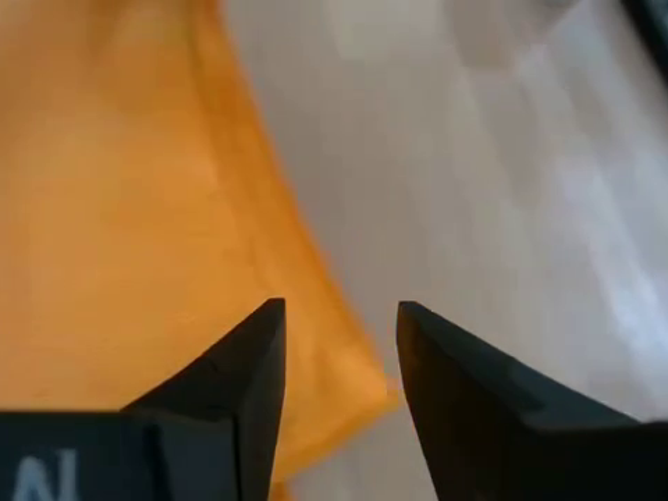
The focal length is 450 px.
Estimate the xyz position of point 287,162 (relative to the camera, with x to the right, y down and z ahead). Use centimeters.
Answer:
(-2.3, -4.2, 21.5)

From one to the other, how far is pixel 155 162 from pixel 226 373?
0.467 feet

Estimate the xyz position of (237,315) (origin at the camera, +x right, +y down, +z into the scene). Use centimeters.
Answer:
(-3.9, 2.6, 17.6)

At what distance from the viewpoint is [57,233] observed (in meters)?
0.157

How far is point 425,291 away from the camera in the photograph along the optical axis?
22.2cm

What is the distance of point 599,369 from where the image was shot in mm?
255

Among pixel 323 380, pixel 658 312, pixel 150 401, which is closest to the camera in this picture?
pixel 150 401

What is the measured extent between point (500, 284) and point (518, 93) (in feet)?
0.510

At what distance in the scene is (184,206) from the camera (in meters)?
0.183

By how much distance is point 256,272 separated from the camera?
0.611ft

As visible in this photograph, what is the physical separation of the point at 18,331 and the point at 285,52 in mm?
185

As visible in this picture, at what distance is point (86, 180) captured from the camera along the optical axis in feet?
0.555

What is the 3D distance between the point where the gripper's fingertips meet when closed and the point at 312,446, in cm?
8.2

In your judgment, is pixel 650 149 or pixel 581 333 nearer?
pixel 581 333

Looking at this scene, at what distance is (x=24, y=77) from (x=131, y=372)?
0.127 metres

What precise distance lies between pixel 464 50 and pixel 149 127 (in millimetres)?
228

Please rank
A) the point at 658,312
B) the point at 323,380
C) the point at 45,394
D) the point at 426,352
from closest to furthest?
the point at 426,352 → the point at 45,394 → the point at 323,380 → the point at 658,312

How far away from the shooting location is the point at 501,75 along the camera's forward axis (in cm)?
32.4

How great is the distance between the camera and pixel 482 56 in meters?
0.324

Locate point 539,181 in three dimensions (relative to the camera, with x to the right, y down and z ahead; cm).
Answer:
(12.9, -4.4, 29.6)

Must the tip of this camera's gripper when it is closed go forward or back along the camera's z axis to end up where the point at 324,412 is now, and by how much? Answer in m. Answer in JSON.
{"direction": "forward", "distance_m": 0.067}

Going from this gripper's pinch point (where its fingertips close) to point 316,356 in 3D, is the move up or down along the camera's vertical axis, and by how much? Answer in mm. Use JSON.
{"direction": "down", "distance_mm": 24}

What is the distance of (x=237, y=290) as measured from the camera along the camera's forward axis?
0.180m

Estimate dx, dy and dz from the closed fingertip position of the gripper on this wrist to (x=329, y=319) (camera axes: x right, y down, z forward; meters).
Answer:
(-0.004, 0.010, 0.083)

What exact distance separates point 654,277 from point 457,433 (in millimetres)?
300

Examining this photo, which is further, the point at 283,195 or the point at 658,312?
the point at 658,312
